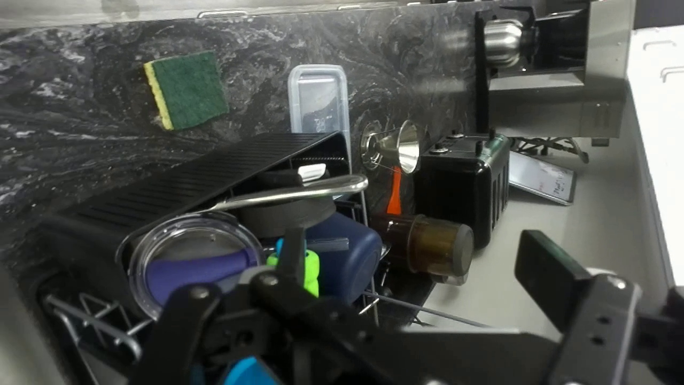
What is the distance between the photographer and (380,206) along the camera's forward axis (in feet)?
3.07

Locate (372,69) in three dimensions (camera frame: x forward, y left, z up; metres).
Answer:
(0.794, -0.063, 0.253)

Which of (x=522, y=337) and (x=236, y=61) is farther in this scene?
(x=236, y=61)

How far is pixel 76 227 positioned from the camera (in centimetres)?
27.3

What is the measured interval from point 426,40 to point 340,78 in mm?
475

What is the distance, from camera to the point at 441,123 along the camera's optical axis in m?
1.21

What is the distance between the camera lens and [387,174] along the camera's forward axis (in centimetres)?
94.0

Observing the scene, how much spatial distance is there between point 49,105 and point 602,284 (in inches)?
15.90

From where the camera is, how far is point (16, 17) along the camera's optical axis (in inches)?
12.75

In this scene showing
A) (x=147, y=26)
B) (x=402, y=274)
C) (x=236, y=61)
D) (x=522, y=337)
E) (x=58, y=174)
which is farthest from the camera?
(x=402, y=274)

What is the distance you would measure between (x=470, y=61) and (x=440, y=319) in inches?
37.92

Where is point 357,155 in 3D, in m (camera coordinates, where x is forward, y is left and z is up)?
(0.784, -0.032, 0.077)

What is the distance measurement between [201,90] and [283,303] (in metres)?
0.39

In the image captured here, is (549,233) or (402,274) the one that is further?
(549,233)

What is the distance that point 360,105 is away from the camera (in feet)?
2.52

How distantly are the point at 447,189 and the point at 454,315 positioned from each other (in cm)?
32.2

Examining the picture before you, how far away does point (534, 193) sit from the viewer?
1.32 m

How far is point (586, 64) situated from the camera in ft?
4.57

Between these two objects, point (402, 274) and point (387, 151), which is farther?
point (402, 274)

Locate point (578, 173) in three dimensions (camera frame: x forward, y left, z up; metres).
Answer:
(1.469, -0.887, 0.077)

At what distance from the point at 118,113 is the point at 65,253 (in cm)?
15.6

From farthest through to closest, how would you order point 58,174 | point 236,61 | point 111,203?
point 236,61 → point 58,174 → point 111,203

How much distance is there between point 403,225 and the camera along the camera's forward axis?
0.78 m
